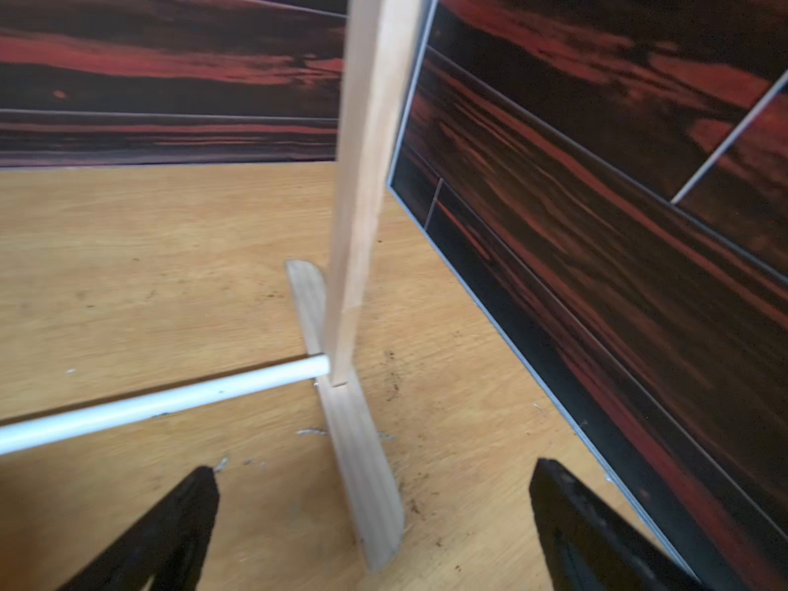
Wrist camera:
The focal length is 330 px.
What is the wooden post's position relative to the fingertips, in the tool frame? Use a full sentence.
Answer: In the end effector's own frame, reaching the wooden post takes a move of 0.004 meters to the right, 0.112 meters up and 0.062 meters forward.
how far left-right is the white rod at pixel x=65, y=425 relative to the hand
Use a full sentence.
Answer: Seen from the wrist camera, the white rod at pixel x=65, y=425 is offset from the fingertips by 0.164 meters to the left.
How much approach distance remains between the fingertips and the white rod at pixel x=65, y=425? Use a full sentence.
Answer: Ignoring sideways offset, the white rod at pixel x=65, y=425 is ahead of the fingertips along the gripper's pointing direction by 0.065 meters.
